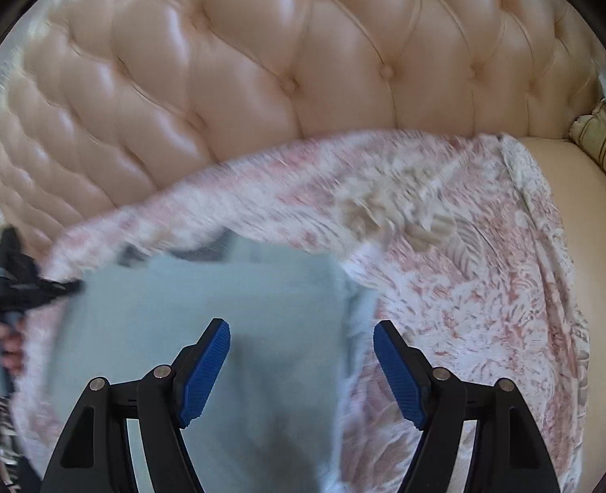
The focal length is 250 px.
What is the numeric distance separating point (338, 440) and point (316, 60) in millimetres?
364

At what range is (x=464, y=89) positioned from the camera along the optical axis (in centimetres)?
24.7

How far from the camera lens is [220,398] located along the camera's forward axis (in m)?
0.128

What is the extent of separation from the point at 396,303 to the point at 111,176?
0.483 meters

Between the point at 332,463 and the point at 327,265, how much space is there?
133 millimetres

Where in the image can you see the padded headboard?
[265,81]

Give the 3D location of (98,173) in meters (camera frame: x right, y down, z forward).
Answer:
(-0.379, -0.141, 0.326)

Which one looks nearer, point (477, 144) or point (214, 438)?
point (214, 438)

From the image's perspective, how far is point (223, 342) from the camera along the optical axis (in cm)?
10.8

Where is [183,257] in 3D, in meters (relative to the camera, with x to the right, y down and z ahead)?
(-0.117, 0.010, 0.221)

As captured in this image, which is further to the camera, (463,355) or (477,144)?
(477,144)

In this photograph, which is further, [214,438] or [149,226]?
[149,226]

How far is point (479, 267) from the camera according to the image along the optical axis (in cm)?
15.4

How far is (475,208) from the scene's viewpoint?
188 millimetres

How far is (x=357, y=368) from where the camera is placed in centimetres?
13.4

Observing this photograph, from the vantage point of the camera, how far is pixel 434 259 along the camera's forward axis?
0.166 metres

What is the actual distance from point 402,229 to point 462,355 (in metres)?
0.107

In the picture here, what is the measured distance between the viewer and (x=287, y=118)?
1.013 feet
